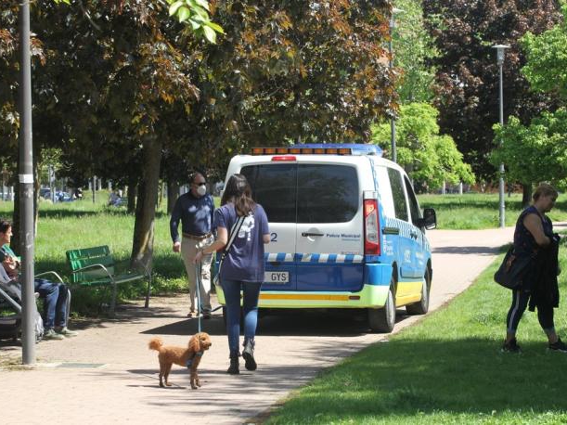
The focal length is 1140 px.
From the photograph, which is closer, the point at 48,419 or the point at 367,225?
the point at 48,419

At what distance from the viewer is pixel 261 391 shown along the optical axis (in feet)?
29.9

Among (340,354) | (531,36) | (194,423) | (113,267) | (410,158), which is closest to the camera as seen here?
(194,423)

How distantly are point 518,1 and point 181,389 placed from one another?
50.9 meters

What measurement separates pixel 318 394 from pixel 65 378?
2515 millimetres

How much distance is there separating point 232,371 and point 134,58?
15.7 ft

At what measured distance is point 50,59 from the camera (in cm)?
1367

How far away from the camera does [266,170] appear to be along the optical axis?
13.0 meters

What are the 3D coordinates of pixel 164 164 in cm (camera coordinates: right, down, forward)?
(-302, -122, 2897)

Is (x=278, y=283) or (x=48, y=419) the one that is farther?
(x=278, y=283)

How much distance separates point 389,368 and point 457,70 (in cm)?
4771

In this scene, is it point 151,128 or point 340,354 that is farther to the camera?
point 151,128

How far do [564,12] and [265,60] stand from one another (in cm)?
1599

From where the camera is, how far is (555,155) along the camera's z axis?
29.9m

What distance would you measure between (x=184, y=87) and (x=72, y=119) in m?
1.51

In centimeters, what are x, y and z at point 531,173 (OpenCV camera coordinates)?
(665, -106, 3061)

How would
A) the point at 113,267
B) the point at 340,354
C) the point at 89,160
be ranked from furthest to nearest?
the point at 89,160 → the point at 113,267 → the point at 340,354

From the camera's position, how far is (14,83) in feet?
41.6

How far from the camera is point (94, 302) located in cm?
1587

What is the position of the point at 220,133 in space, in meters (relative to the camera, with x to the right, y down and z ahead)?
(-0.95, -1.20, 17.18)

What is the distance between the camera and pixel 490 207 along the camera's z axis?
55.9 meters

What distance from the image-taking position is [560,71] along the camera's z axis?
1133 inches

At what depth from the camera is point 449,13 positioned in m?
58.8
